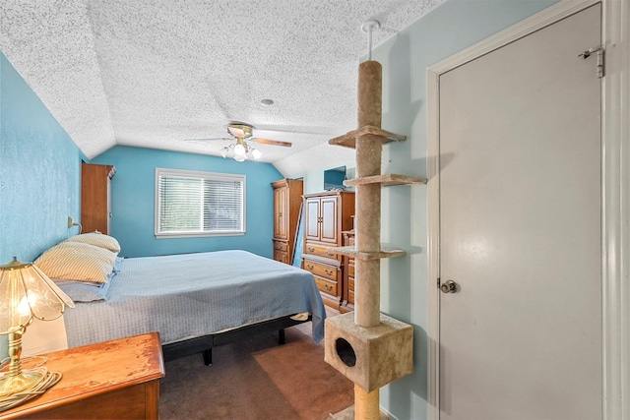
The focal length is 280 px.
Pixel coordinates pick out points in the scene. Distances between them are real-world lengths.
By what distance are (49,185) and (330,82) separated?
2.42 m

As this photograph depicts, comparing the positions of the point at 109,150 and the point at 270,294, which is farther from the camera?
the point at 109,150

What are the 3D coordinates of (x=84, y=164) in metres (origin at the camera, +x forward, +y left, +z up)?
(3.46, 2.84, 0.56)

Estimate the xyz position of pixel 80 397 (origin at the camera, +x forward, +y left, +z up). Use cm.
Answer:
(108, 91, -73)

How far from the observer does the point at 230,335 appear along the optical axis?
2330 millimetres

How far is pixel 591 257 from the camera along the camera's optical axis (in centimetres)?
102

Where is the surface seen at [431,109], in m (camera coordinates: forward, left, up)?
(1.54, -0.64, 0.55)

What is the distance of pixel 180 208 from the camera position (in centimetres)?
481

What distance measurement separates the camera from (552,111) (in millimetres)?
1115

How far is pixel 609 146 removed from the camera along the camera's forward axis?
3.17 feet

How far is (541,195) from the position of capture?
114cm

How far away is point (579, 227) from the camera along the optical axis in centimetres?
105

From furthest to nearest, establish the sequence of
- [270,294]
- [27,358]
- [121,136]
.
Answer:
[121,136]
[270,294]
[27,358]

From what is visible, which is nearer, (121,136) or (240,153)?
(240,153)

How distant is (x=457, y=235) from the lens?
1.43 m

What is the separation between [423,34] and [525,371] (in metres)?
1.75

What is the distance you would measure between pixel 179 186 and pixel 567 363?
16.6 feet

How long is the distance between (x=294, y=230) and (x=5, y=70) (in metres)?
4.07

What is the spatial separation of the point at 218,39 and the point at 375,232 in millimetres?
1505

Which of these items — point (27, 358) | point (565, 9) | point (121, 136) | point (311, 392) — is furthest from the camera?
point (121, 136)

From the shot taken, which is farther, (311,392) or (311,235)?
(311,235)

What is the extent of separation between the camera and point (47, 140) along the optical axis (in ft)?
7.33

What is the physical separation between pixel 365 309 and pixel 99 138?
3767 mm
